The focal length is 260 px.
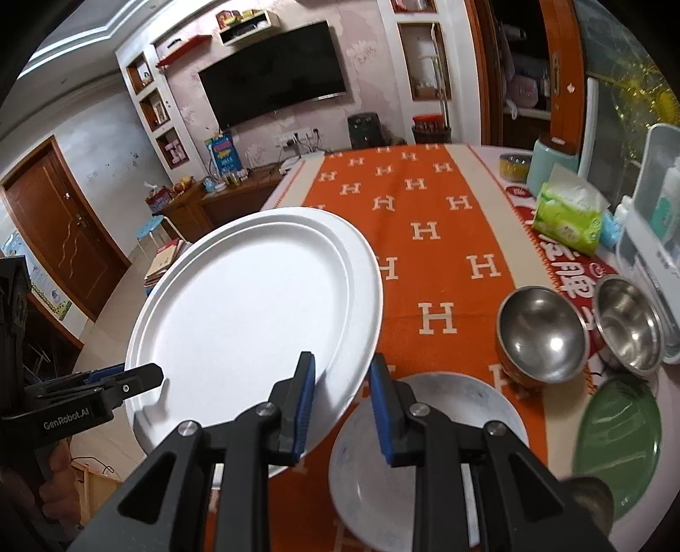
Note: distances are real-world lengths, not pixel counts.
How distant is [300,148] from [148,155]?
2451 mm

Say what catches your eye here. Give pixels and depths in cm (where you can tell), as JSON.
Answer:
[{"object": "mint canister", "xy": [548, 166], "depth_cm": 33.1}, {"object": "white plastic bin", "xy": [655, 238]}, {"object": "tissue pack", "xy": [570, 217]}, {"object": "grey plate", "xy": [468, 408], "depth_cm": 21.4}, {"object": "green plate", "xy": [621, 442]}]

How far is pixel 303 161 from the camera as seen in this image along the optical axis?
2.514 ft

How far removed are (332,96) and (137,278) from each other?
2.542m

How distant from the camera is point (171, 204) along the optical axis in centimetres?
180.2

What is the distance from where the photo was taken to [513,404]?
210 mm

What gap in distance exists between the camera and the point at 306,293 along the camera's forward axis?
6.93 inches

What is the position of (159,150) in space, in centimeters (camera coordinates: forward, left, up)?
(176.2, 175.4, 136.5)

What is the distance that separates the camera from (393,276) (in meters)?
0.361

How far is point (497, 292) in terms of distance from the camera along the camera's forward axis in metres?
0.302

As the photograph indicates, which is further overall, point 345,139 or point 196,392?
point 345,139

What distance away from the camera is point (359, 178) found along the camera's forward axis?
0.588m

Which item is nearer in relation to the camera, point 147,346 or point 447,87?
point 147,346

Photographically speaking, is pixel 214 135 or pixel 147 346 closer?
pixel 147 346

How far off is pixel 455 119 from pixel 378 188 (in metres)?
1.497

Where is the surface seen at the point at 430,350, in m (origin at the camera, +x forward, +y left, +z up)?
(0.277, -0.100, -0.065)

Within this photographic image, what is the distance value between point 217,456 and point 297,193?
62.0 cm

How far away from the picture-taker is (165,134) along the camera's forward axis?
1677 mm
